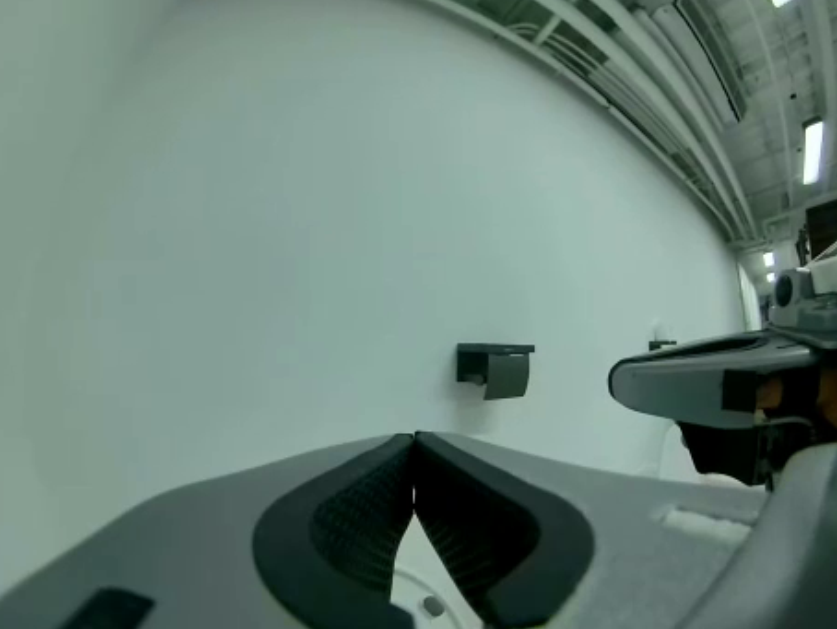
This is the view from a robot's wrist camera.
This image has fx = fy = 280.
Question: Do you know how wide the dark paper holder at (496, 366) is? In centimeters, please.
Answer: Best guess: 18.3 centimeters.

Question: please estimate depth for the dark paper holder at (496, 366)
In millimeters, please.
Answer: Approximately 652 millimeters.

